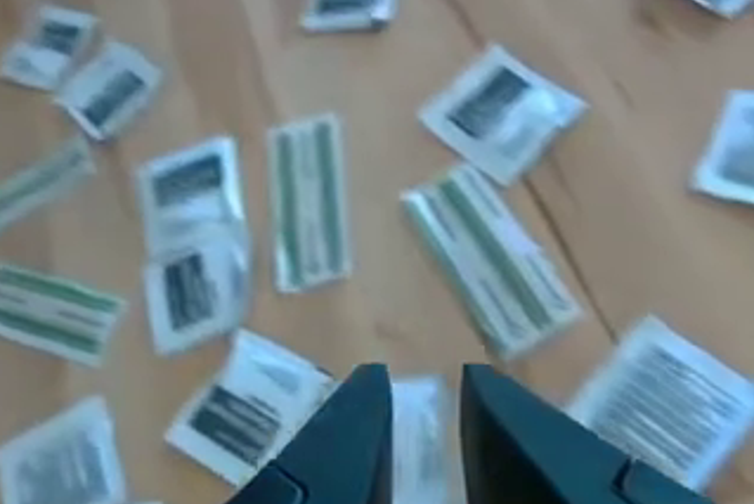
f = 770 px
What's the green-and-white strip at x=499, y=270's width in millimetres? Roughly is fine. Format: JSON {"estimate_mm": 35}
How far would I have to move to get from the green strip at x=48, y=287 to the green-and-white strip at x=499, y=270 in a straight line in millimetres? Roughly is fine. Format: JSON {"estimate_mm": 221}
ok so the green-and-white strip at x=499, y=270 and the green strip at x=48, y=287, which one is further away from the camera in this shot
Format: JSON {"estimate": "green strip"}
